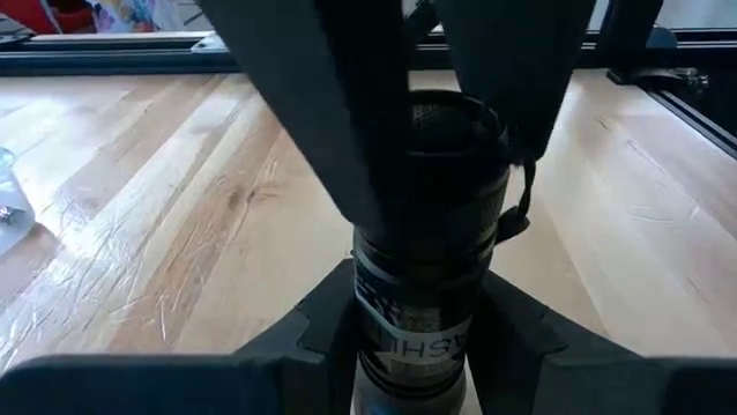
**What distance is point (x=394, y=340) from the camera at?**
Approximately 8cm.

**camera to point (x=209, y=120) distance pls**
Approximately 31cm.

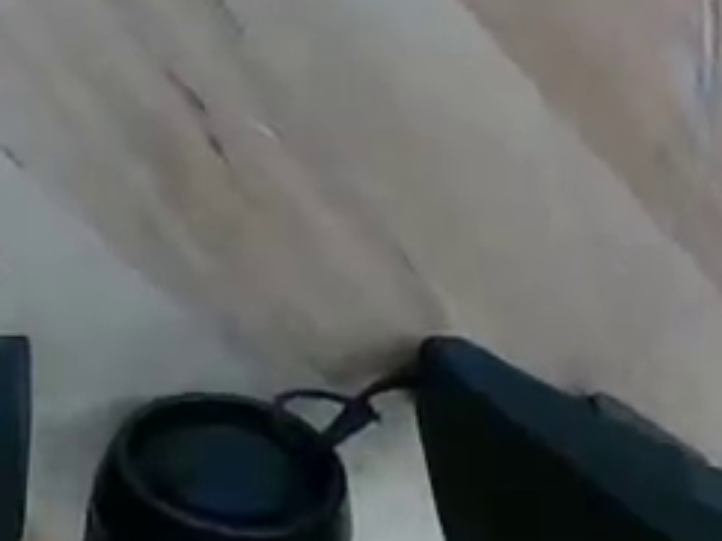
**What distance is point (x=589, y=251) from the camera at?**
Approximately 12cm.

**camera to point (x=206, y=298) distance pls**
Approximately 12cm.

